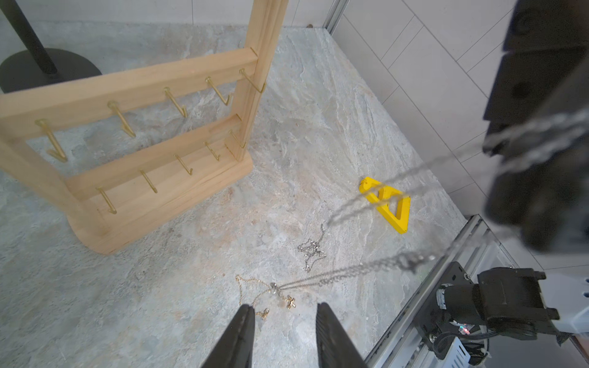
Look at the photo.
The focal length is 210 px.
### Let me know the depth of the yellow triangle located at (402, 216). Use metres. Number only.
0.439

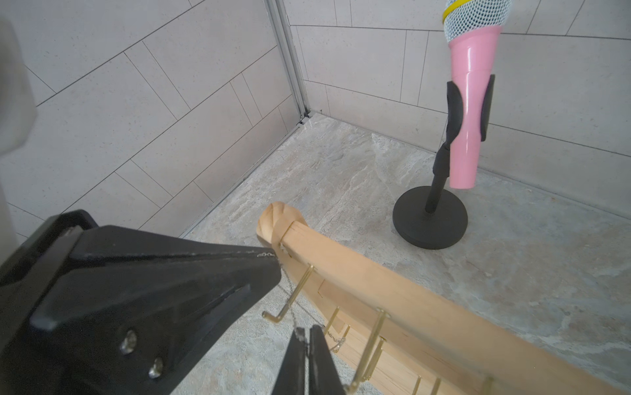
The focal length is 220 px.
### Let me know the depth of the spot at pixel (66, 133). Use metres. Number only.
0.387

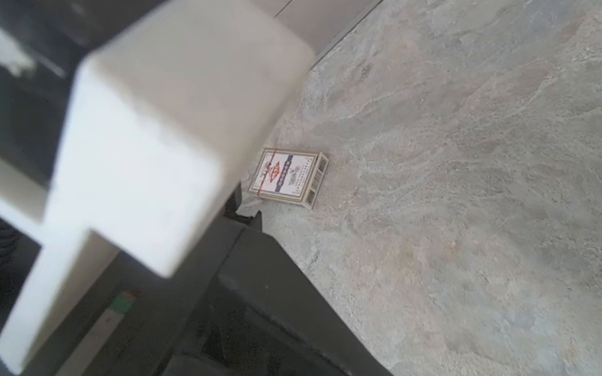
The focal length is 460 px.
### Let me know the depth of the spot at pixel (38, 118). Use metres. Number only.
0.062

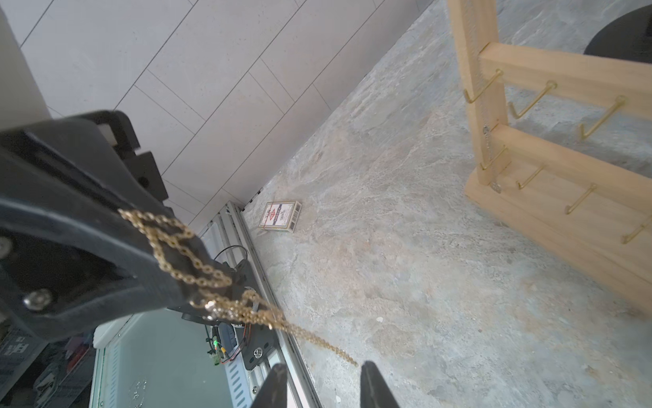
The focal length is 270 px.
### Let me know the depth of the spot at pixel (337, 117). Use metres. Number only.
0.630

